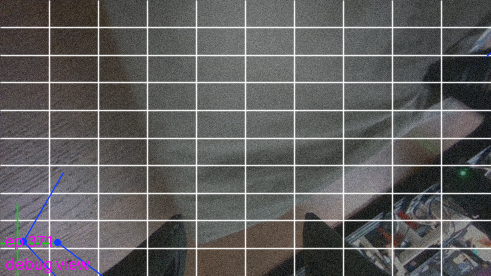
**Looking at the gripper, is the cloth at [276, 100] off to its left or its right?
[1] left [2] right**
[2]

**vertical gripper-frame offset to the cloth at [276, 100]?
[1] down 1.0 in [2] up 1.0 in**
[2]

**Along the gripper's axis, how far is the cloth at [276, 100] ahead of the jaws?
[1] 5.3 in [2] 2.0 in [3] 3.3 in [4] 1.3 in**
[3]

